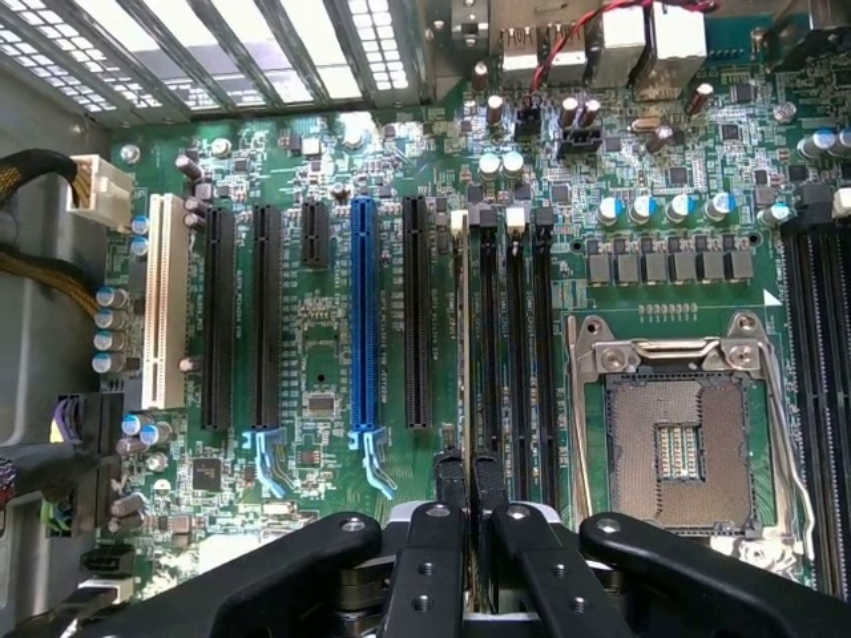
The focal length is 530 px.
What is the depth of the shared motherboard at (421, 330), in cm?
20.6
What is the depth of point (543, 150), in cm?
20.9
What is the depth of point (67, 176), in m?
0.185
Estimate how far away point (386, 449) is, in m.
0.203
